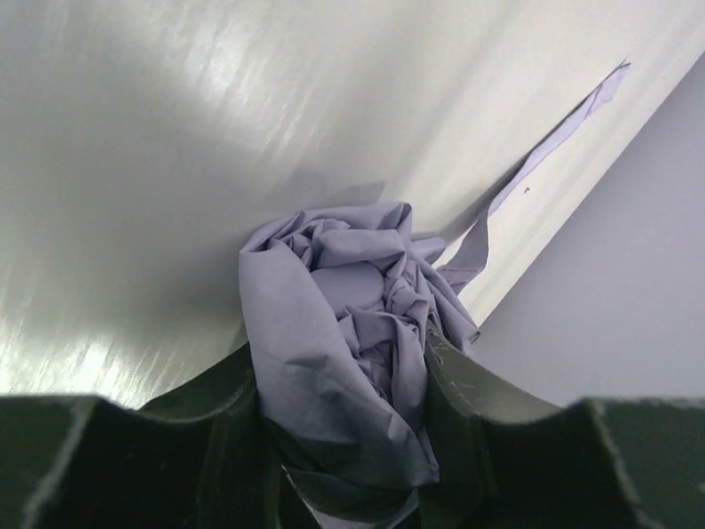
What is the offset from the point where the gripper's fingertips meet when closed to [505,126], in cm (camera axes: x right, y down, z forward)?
(7.1, -8.1, 4.8)

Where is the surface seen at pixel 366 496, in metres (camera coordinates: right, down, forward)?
(0.002, 0.054, 0.098)

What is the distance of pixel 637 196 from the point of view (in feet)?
2.25

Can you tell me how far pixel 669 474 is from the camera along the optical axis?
30 millimetres

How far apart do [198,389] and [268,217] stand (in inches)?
1.91

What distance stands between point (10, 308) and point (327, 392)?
61 mm

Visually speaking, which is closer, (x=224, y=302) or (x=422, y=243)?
(x=224, y=302)

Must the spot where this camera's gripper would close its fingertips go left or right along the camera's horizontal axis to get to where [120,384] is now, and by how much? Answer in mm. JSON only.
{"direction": "left", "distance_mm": 60}

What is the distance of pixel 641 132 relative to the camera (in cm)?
67.3

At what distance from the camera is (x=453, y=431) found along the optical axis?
6.5 centimetres

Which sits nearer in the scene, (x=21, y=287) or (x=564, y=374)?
(x=21, y=287)

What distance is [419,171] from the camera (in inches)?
6.30

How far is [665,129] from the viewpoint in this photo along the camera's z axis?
0.66 m

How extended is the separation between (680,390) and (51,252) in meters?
0.85

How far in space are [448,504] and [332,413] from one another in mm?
31

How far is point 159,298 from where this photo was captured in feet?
0.34

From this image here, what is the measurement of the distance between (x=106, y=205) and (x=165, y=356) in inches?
2.20

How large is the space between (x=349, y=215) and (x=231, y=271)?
40 millimetres

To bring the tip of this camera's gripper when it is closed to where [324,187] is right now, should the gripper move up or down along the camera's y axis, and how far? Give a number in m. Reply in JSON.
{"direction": "up", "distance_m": 0.039}

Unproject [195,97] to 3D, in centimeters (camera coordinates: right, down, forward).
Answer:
(-2.9, -3.0, 7.7)

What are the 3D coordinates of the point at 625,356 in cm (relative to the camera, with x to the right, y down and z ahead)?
(45.3, 15.8, 70.9)

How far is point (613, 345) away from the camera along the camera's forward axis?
716mm

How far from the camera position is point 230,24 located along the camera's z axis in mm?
73

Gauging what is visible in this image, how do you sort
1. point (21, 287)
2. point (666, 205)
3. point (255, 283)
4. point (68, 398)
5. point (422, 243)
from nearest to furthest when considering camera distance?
point (68, 398) → point (21, 287) → point (255, 283) → point (422, 243) → point (666, 205)

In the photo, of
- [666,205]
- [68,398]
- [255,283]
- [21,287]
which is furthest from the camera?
[666,205]

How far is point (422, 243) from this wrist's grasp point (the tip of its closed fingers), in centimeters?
6.1
